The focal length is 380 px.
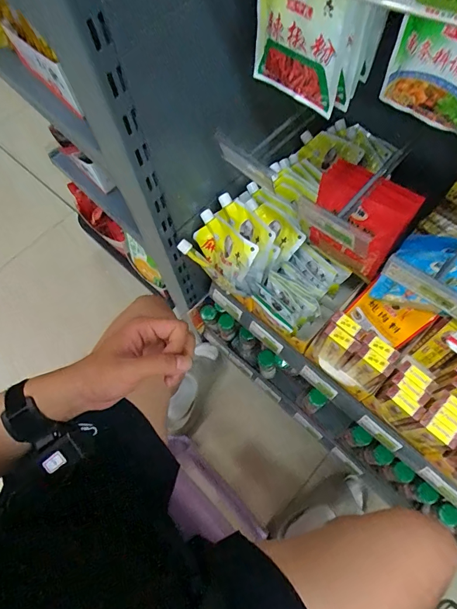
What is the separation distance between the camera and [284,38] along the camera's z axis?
1.284 ft

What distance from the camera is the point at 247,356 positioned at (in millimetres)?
1048

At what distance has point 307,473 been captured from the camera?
42.25 inches

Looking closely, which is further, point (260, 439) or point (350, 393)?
point (260, 439)

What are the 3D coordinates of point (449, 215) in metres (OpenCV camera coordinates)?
(0.393, -0.159, 0.681)

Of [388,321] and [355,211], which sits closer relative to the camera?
[355,211]

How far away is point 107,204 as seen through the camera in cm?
97.6

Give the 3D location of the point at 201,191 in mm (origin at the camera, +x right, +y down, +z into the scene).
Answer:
(-53, -222, 749)

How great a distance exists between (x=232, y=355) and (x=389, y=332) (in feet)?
1.486

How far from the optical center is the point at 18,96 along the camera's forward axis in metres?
0.846

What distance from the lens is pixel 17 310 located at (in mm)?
1463

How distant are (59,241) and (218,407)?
2.587ft

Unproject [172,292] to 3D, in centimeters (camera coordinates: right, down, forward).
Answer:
(-15.4, -3.3, 105.2)

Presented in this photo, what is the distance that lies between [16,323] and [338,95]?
1462 mm

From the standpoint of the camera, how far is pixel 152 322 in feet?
1.259

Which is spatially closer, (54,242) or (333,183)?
(333,183)

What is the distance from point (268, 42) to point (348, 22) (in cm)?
9.7

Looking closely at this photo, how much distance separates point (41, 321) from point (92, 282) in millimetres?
269

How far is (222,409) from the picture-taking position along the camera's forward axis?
46.23 inches

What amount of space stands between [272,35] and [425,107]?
17.2 cm

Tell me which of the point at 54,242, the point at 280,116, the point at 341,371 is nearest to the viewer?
the point at 280,116

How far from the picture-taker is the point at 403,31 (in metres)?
0.343

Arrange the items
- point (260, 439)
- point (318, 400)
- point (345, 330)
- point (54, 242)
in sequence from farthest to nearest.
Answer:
point (54, 242)
point (260, 439)
point (318, 400)
point (345, 330)
